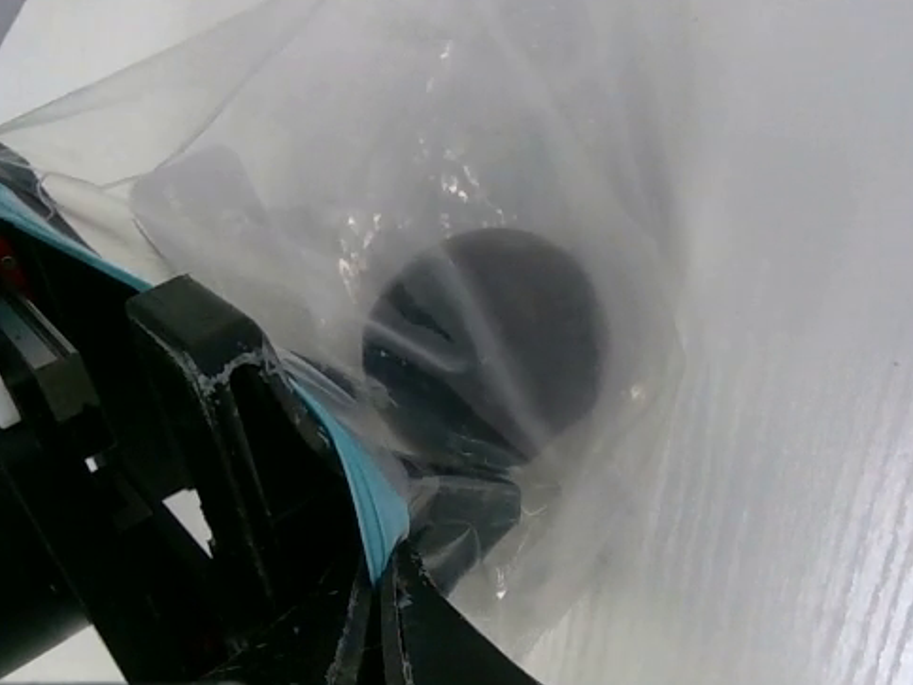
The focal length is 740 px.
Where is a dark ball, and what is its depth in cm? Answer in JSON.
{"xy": [485, 334], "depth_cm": 22.0}
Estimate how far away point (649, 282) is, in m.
0.202
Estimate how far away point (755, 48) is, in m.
0.188
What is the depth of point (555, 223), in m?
0.210
